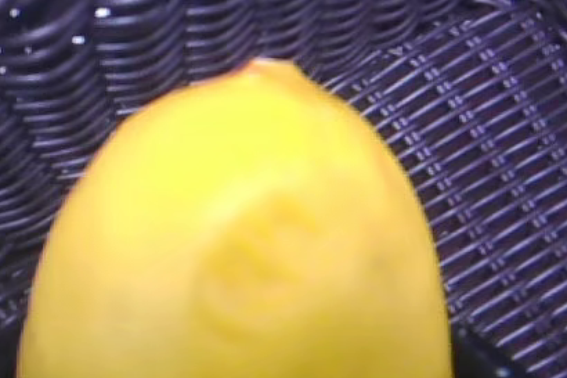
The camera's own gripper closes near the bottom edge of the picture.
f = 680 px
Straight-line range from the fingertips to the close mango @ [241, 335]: 3.6 cm.
